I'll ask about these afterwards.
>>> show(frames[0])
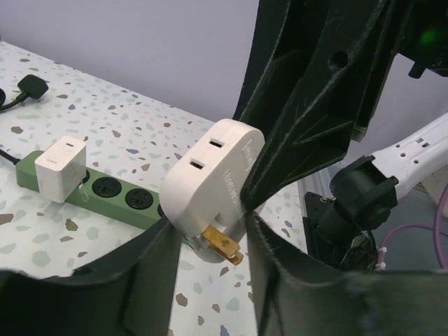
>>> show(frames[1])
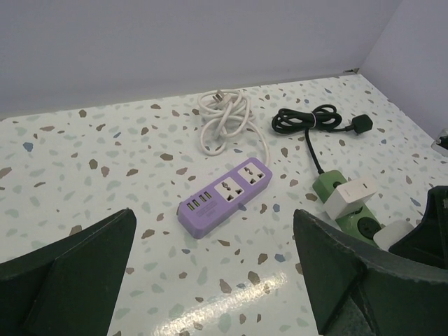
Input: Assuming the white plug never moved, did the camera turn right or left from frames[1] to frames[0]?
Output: right
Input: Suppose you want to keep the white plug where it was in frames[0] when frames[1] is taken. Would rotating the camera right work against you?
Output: no
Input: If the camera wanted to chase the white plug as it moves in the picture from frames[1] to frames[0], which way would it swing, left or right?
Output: left
